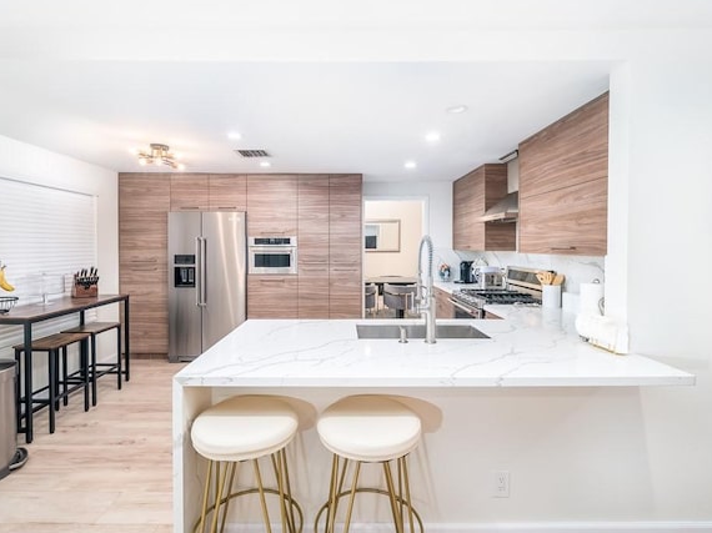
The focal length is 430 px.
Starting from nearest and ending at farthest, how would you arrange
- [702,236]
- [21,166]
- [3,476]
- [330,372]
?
[330,372] → [702,236] → [3,476] → [21,166]

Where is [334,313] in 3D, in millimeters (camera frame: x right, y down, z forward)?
(-257, 557, 5039)

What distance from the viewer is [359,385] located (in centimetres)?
151

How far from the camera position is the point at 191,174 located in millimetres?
4923

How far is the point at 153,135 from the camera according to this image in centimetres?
328

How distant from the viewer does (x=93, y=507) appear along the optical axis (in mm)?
2200

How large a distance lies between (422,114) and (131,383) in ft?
12.0

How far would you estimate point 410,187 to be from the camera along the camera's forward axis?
5.83 metres

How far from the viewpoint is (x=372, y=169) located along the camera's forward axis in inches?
188

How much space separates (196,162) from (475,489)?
149 inches

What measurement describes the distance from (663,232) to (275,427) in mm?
1866

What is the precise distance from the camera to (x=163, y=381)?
168 inches

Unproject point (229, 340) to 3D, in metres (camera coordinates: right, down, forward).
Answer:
(-0.63, 0.37, 2.12)

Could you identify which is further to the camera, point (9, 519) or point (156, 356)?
point (156, 356)

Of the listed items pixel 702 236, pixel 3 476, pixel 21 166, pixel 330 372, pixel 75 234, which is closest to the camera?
pixel 330 372

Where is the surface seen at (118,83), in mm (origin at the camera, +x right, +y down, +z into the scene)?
(-1232, -949, 2231)

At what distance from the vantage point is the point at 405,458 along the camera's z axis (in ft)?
6.09

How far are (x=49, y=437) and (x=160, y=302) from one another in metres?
2.17

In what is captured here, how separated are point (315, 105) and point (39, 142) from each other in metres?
2.56

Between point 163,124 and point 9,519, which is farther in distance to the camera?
point 163,124

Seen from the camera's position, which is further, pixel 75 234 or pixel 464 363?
pixel 75 234

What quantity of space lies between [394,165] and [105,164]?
299cm

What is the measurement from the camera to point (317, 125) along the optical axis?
3.04 meters
